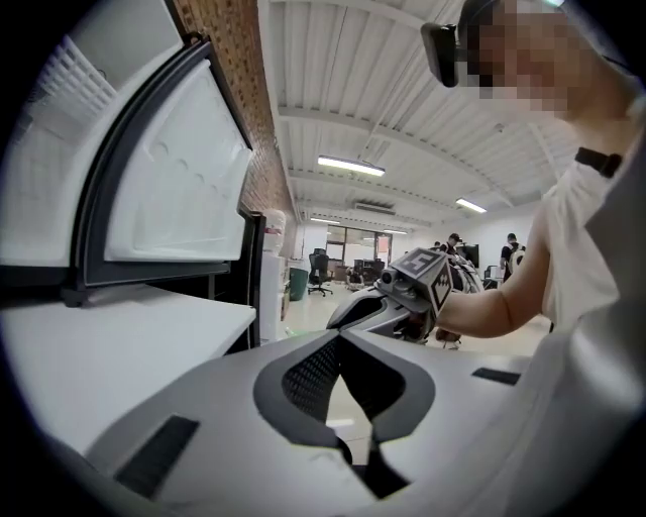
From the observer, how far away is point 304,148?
7.957 feet

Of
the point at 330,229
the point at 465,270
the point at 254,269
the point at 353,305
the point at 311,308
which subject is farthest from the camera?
the point at 330,229

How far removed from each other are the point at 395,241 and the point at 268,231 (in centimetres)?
423.9

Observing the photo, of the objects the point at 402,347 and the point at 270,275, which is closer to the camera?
the point at 402,347

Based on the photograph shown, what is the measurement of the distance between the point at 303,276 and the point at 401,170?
292.4 cm

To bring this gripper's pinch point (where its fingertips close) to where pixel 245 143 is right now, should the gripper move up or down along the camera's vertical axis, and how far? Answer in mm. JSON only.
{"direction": "up", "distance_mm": 427}

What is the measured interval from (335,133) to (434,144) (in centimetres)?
161.8

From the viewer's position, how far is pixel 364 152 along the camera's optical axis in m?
2.377

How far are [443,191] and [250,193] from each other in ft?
13.280

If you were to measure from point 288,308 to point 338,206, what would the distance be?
3.039m

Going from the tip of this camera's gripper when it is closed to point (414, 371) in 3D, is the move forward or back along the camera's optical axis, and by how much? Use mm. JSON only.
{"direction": "back", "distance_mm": 56}

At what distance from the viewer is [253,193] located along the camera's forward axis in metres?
1.476

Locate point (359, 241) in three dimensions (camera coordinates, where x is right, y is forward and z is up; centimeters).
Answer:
(84.3, 459.6, 41.9)

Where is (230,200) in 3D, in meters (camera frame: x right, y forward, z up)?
(-0.302, 0.389, 0.164)

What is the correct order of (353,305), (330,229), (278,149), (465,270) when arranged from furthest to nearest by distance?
(330,229)
(278,149)
(465,270)
(353,305)

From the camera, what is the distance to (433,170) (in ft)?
8.026

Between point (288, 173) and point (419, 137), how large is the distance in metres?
2.556

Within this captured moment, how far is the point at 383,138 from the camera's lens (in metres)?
1.847

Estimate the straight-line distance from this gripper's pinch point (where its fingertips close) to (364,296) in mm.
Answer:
128

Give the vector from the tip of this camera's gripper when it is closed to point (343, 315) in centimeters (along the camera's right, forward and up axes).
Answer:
(0.8, 9.3, -3.0)

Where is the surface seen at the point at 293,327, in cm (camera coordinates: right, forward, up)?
(-50.6, 182.9, -93.8)

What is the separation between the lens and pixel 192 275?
0.904 ft

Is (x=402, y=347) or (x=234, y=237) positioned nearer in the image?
(x=402, y=347)

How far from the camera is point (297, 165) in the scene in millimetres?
2949

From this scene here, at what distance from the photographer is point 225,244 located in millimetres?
367

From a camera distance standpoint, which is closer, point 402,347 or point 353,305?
point 402,347

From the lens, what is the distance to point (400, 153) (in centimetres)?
224.8
